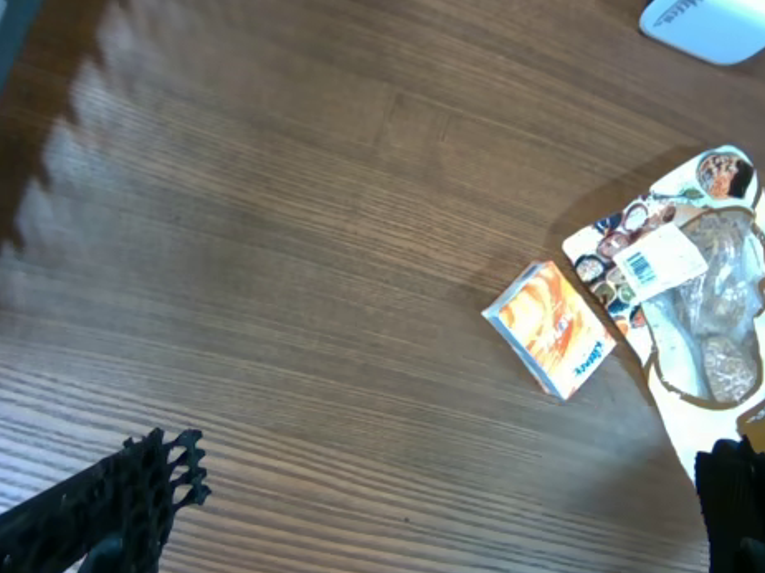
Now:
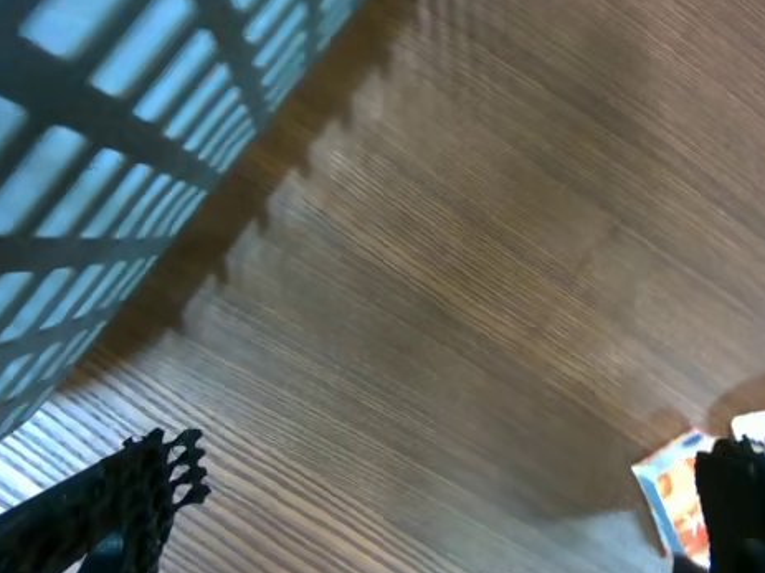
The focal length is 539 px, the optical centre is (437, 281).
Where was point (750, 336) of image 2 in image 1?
[560, 165]
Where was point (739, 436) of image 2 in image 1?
[575, 257]
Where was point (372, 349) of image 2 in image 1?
[195, 270]
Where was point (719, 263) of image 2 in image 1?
[511, 105]
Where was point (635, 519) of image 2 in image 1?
[503, 361]
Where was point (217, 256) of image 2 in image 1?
[6, 222]
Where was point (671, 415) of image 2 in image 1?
[508, 256]
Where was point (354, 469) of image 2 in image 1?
[213, 389]
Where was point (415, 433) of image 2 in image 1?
[263, 339]
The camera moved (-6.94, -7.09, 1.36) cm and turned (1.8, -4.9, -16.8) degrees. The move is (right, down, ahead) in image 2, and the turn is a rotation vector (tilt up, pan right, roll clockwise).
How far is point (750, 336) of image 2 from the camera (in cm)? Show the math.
In image 1: (560, 165)
Lens distortion: small
With the camera's turn undone = (560, 165) rotated by (-1.8, 4.9, 16.8) degrees = (635, 228)
Shift in x = 635 − 750 = -115 px
Pixels from centre = 635 − 437 = 198 px
Depth = (focal length × move right − pixels from centre × move ahead) ÷ shift = (539 × (-6.94) − 198 × 1.36) ÷ (-115) = (-3740.66 − 269.28) ÷ (-115) = -4009.94 ÷ (-115) = 34.9 cm
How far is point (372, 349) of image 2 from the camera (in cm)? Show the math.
In image 1: (195, 270)
Lens distortion: small
With the camera's turn undone = (195, 270) rotated by (-1.8, 4.9, 16.8) degrees = (259, 226)
Shift in y = 226 − 349 = -123 px
Pixels from centre = 226 − 281 = -55 px
Depth = (focal length × move down − pixels from centre × move ahead) ÷ shift = (539 × (-7.09) − (-55) × 1.36) ÷ (-123) = (-3821.51 − (-74.8)) ÷ (-123) = -3746.71 ÷ (-123) = 30.5 cm
